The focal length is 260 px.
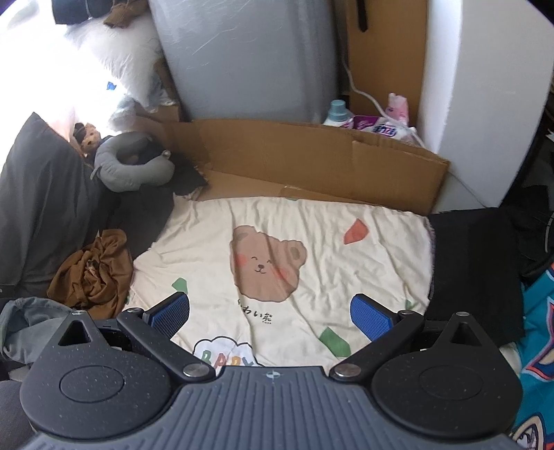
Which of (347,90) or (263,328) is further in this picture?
(347,90)

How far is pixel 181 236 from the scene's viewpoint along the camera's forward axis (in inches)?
28.22

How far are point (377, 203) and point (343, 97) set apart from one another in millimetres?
381

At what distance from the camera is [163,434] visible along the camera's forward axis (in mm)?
34

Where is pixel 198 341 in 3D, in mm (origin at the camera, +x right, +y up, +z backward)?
(-181, -243, -536)

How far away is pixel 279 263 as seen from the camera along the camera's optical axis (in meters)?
0.630

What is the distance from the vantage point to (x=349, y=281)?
0.577m

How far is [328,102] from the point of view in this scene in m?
0.703

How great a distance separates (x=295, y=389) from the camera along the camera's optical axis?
0.051 metres

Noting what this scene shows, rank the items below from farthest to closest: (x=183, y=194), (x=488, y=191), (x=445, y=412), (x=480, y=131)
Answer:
(x=183, y=194) → (x=488, y=191) → (x=480, y=131) → (x=445, y=412)

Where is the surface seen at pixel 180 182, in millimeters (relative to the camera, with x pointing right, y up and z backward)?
(-332, 179, -827)

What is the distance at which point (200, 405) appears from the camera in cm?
4.4

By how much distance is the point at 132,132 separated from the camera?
31.41 inches

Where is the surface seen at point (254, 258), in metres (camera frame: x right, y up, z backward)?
(-0.059, -0.058, -0.646)

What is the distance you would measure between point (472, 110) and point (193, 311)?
784 mm

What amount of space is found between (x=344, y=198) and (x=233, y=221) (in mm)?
329

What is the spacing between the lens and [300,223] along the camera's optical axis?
0.695 m

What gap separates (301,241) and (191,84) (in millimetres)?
577

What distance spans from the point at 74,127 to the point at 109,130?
0.511ft

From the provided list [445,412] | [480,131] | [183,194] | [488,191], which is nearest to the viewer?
[445,412]

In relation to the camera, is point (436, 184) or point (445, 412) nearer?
point (445, 412)

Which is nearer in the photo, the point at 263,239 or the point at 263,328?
the point at 263,328

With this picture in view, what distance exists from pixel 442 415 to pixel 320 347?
1.646 feet
